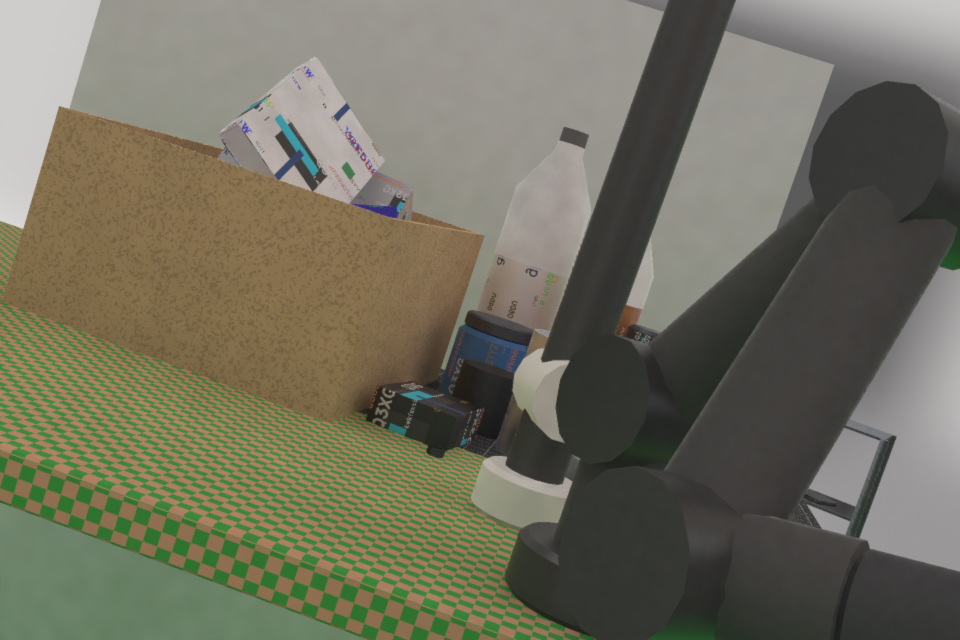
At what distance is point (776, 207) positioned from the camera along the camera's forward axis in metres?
1.64

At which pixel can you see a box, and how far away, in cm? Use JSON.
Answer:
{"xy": [424, 414], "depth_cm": 99.9}

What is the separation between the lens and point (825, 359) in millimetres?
515

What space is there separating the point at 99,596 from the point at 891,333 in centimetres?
152.1

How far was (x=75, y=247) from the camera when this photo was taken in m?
0.99

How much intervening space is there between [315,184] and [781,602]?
2.451 ft

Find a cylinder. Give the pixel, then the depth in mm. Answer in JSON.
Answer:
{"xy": [485, 393], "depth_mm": 1107}

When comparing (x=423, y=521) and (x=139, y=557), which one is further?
(x=139, y=557)

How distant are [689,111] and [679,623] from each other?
440 mm

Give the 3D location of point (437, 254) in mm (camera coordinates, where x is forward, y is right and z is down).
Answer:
(1136, -40, -62)

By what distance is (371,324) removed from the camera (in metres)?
0.98

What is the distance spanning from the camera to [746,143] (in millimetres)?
1643

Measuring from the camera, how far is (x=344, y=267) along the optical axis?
95.3 cm

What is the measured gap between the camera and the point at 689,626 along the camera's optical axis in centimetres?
46.9

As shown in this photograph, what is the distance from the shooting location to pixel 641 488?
483 millimetres

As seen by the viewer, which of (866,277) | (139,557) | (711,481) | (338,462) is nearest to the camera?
(711,481)

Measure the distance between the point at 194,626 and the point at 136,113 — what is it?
75.6cm

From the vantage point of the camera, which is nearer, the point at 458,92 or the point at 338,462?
the point at 338,462

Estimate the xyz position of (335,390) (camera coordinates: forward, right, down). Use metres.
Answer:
(0.959, -0.115, 0.056)
